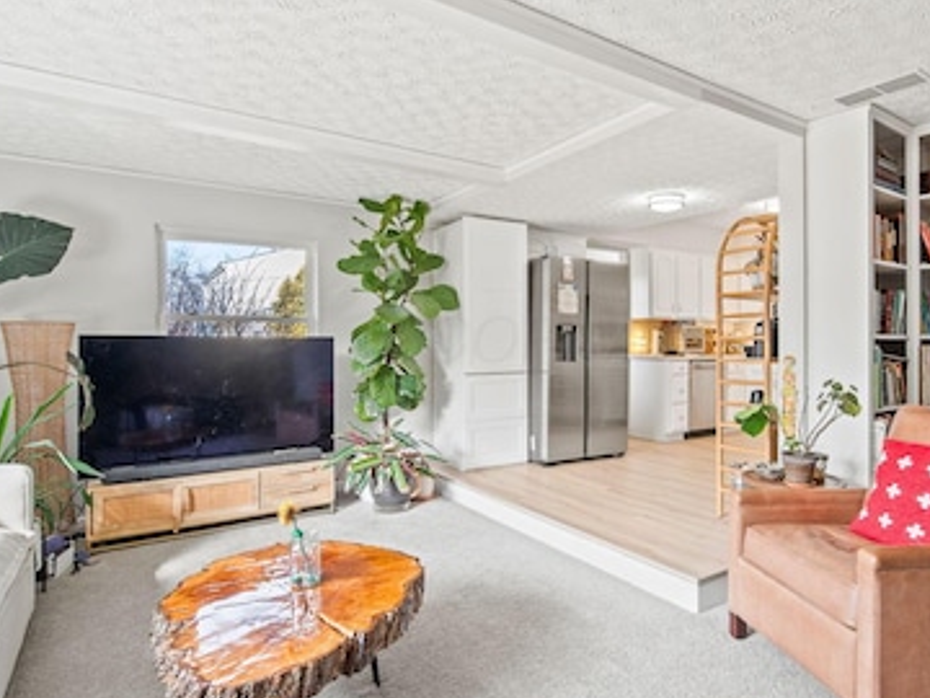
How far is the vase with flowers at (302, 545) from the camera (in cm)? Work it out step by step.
Endpoints: (290, 502), (308, 588)
Real size ≈ 29.0 cm
Size in the image = √((308 - 290)² + (588 - 502)²) = 88 px
Focal length ≈ 600 px
Distance from the camera = focal length · real size / size in the image = 600 · 29.0 / 88 = 197.7 cm
